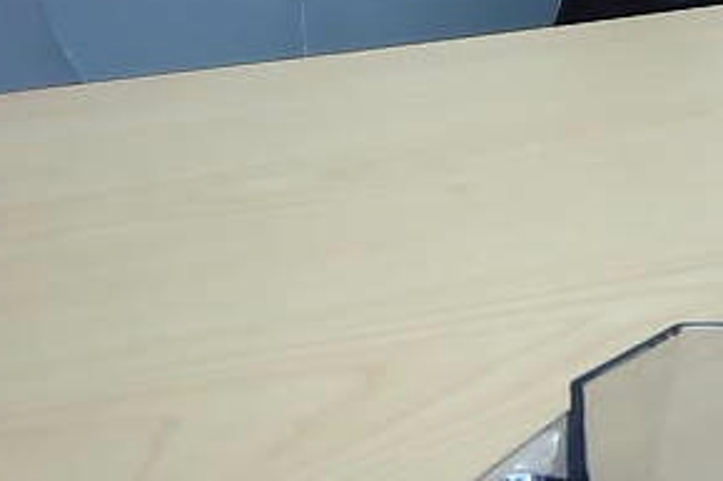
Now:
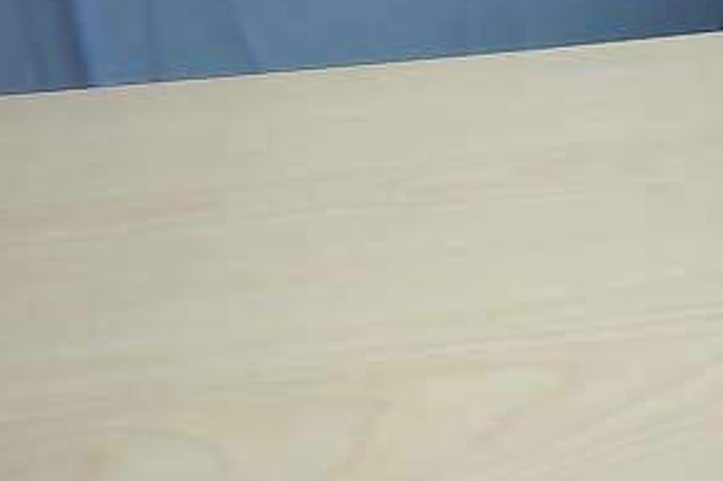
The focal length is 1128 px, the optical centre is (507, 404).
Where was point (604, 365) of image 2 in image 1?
[404, 365]
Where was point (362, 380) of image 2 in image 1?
[154, 396]
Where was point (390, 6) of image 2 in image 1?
[216, 13]
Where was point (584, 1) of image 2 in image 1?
[415, 3]
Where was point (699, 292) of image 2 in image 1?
[500, 288]
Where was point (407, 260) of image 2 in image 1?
[206, 271]
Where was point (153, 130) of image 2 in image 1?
out of view
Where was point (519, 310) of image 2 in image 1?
[320, 315]
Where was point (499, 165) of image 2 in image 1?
[304, 170]
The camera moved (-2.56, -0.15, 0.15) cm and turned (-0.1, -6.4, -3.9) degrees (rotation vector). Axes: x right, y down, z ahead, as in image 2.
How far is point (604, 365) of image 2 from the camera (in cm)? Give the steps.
Match in image 1: (404, 365)
Lens distortion: small
With the camera's turn undone = (404, 365) rotated by (0.1, 6.4, 3.9) degrees = (533, 361)
Disparity in x = 533 - 604 = -71 px
Pixels from centre = 533 - 507 = 26 px
Depth = (focal length * move right - pixels from centre * move ahead) / disparity = (1128 * (-2.56) - 26 * 0.15) / (-71) = (-2887.68 - 3.9) / (-71) = -2891.58 / (-71) = 40.7 cm
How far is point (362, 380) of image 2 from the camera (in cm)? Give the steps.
Match in image 1: (154, 396)
Lens distortion: small
With the camera's turn undone = (154, 396) rotated by (0.1, 6.4, 3.9) degrees = (289, 375)
Disparity in x = 289 - 362 = -73 px
Pixels from centre = 289 - 507 = -218 px
Depth = (focal length * move right - pixels from centre * move ahead) / disparity = (1128 * (-2.56) - (-218) * 0.15) / (-73) = (-2887.68 - (-32.7)) / (-73) = -2854.98 / (-73) = 39.1 cm
